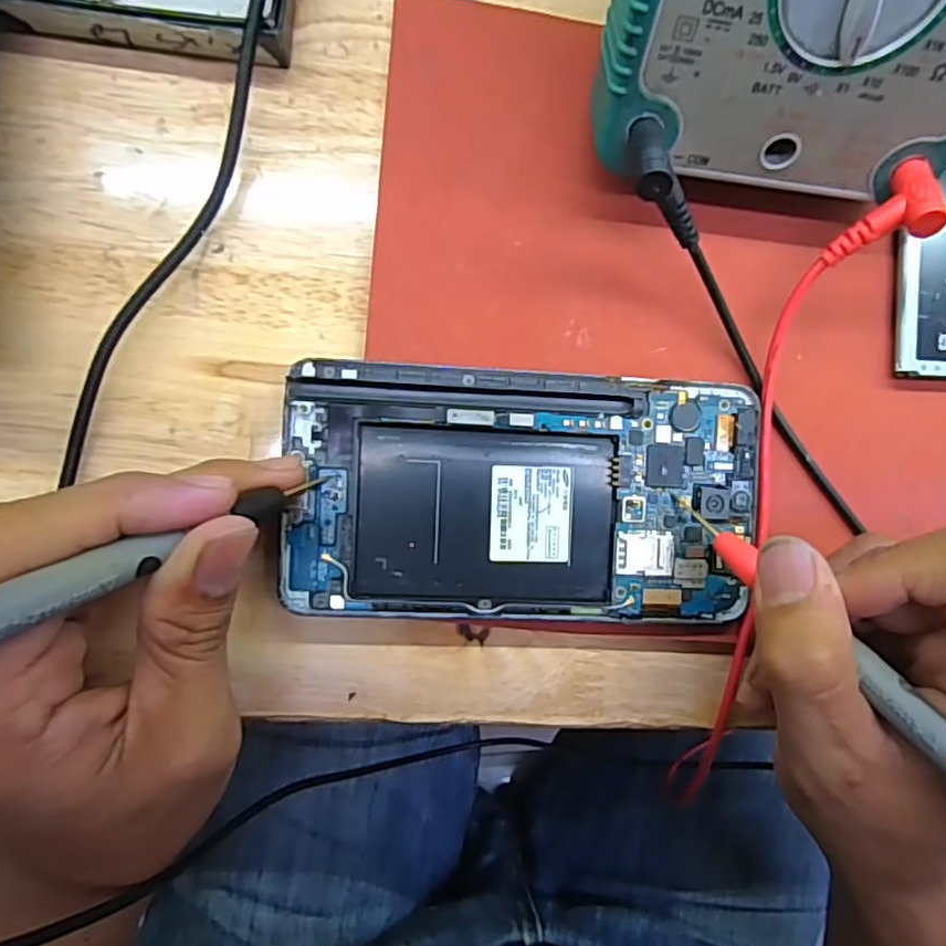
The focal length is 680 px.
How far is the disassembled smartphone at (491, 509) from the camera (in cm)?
21.3
